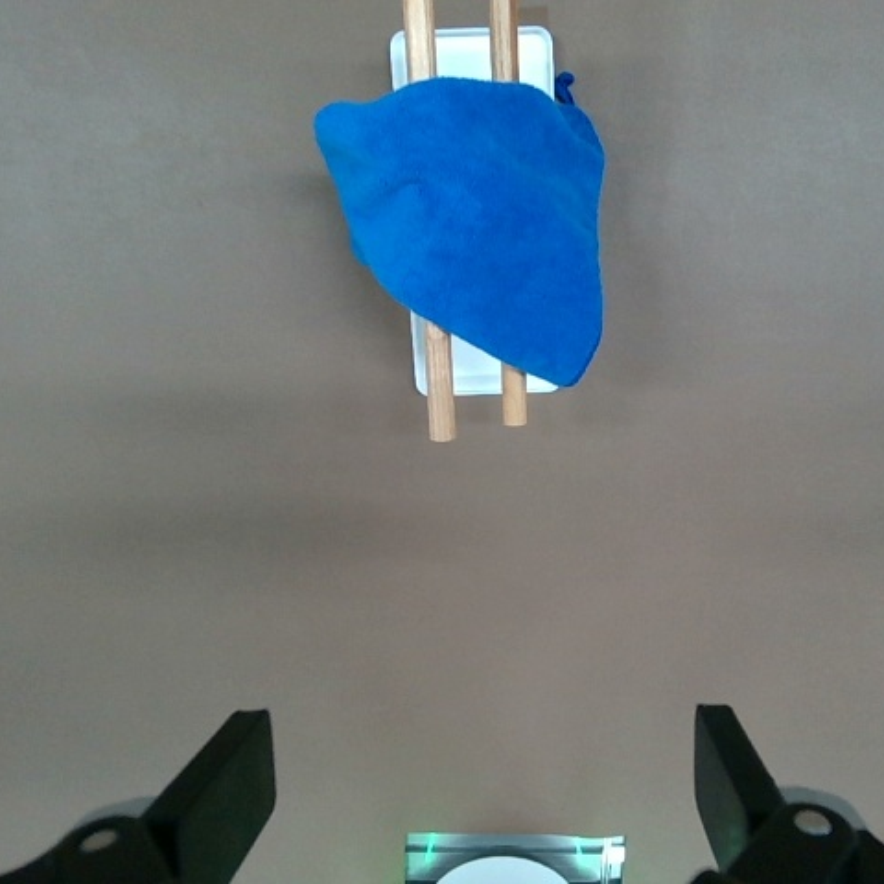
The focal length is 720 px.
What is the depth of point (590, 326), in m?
0.400
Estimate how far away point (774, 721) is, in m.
0.606
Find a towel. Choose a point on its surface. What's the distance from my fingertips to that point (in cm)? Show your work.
Where the fingertips would meet: at (487, 719), depth ≈ 16.4 cm
Towel: at (481, 220), depth ≈ 36.2 cm
Forward = object depth - fingertip depth = 36.2 - 16.4 = 19.8 cm
Right of the fingertips ≈ -1.5 cm
Down from the fingertips ≈ -17.9 cm
Distance = √(forward² + right² + down²) = √(19.8² + (-1.5)² + (-17.9)²) = 26.7 cm
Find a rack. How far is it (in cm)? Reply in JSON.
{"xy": [439, 396], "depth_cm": 39.8}
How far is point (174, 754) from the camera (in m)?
0.606
